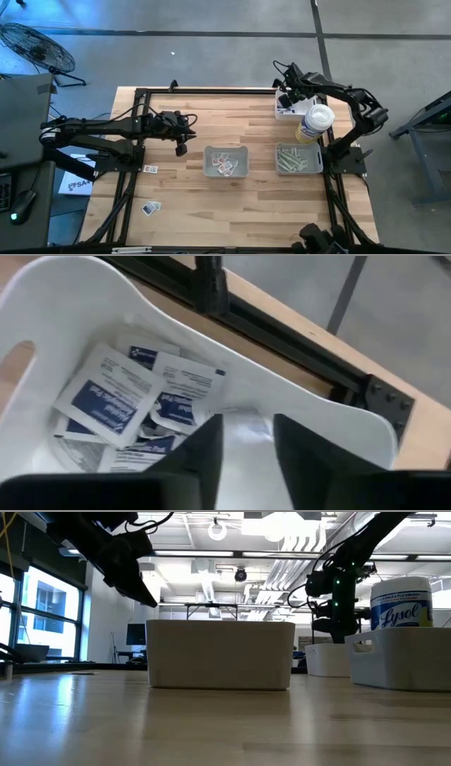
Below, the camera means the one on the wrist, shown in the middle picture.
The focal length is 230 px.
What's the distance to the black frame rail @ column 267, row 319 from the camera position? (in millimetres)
168
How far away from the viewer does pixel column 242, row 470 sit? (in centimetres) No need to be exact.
18
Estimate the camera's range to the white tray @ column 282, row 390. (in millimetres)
143
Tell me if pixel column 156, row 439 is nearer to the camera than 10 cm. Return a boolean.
False
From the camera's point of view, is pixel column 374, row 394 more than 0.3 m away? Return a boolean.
False
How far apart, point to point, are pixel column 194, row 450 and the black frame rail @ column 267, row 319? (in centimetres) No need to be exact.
13
